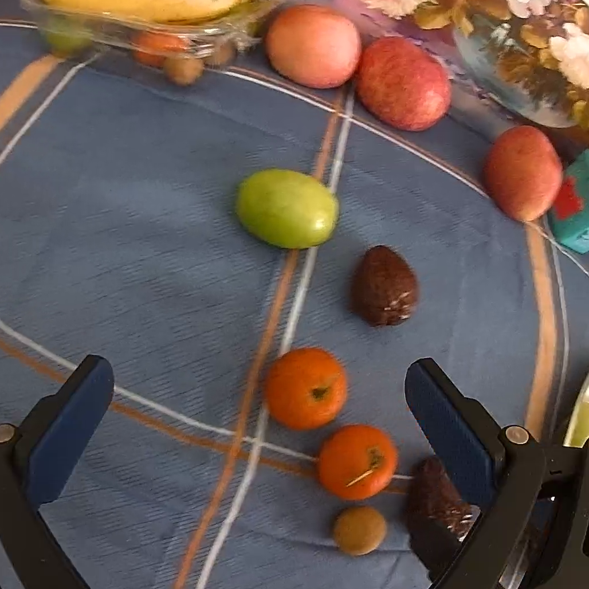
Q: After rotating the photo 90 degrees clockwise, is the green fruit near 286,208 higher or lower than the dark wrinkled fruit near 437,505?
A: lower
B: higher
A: B: higher
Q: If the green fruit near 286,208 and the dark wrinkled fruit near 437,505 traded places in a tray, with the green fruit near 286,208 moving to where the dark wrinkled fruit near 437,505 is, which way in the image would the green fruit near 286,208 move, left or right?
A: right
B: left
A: A: right
